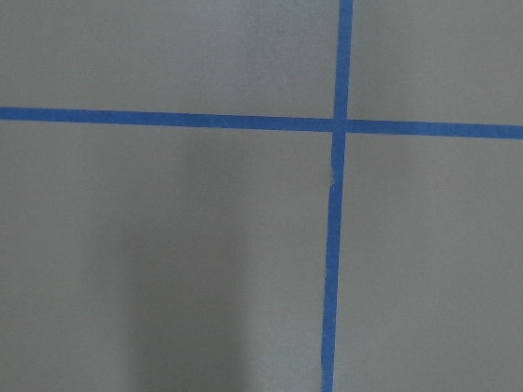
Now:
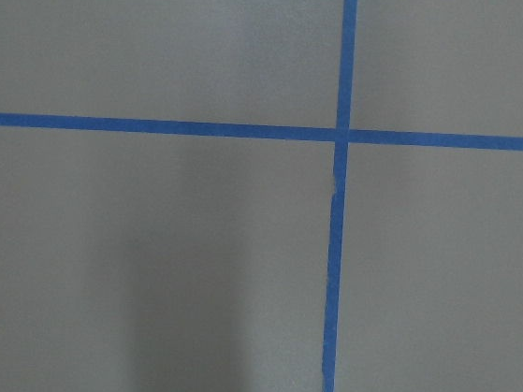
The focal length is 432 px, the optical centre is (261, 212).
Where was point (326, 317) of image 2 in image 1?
[325, 309]
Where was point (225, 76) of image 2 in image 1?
[221, 66]
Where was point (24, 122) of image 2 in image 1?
[19, 115]
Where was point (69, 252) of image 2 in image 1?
[66, 246]
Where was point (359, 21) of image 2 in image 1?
[356, 9]
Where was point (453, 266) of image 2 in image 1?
[453, 256]
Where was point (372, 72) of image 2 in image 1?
[370, 61]
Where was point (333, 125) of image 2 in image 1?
[330, 116]
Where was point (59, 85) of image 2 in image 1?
[54, 78]
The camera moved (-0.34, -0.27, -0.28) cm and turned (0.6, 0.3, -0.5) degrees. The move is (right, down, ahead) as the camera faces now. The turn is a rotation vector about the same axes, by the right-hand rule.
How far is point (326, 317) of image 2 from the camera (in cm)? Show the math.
Same point in image 1: (325, 309)
Lens distortion: small
With the camera's turn undone = (325, 309) rotated by (-0.6, -0.3, 0.5) degrees = (322, 314)
Parallax in x = 322 - 326 = -4 px, too small to triangulate
Depth by eye ≈ 33.1 cm
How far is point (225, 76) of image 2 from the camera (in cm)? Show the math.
Same point in image 1: (221, 66)
Lens distortion: small
With the camera's turn undone = (221, 66) rotated by (-0.6, -0.3, 0.5) degrees = (220, 71)
Parallax in x = 220 - 225 = -5 px, too small to triangulate
Depth by eye ≈ 33.0 cm
